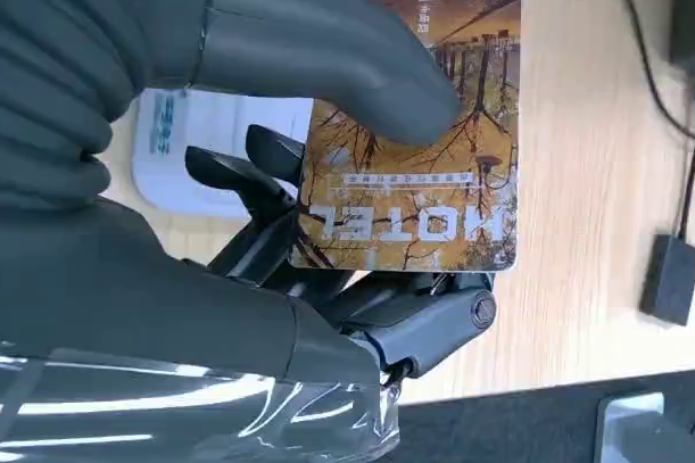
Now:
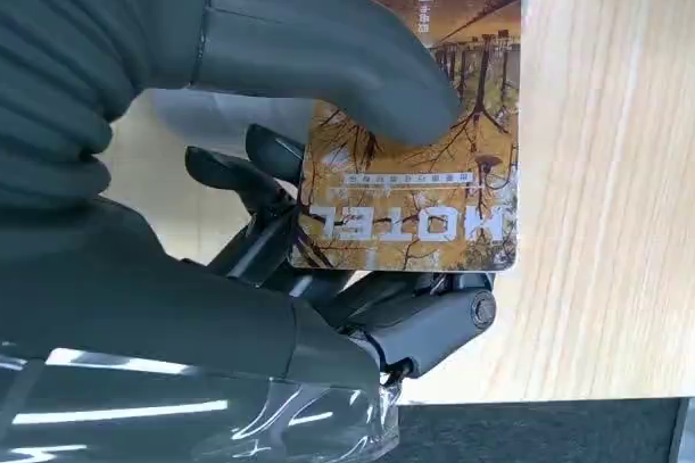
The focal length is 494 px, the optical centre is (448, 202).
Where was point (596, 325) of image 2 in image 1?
[492, 329]
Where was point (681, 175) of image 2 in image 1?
[546, 208]
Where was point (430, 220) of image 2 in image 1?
moved
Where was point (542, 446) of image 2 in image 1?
out of view
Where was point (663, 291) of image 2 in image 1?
[542, 298]
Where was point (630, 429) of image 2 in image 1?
[555, 448]
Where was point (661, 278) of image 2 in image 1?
[539, 288]
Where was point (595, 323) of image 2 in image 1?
[491, 328]
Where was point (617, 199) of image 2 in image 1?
hidden
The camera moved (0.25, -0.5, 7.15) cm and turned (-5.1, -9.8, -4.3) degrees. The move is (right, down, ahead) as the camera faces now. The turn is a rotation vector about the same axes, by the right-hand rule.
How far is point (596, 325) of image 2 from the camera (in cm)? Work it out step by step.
In image 1: (492, 329)
Lens distortion: small
Without the rotation = (492, 329) rotated by (5.1, 9.8, 4.3) degrees = (569, 292)
Disparity in y = 292 - 325 = -33 px
Pixels from centre = 292 - 202 = 90 px
Depth = (focal length · move down - pixels from centre · move ahead) / disparity = (494 · (-0.5) - 90 · 7.15) / (-33) = (-247 - 643.5) / (-33) = -890.5 / (-33) = 27.0 cm
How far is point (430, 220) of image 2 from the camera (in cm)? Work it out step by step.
In image 1: it moved, so can't triangulate
Depth ≈ 11.5 cm
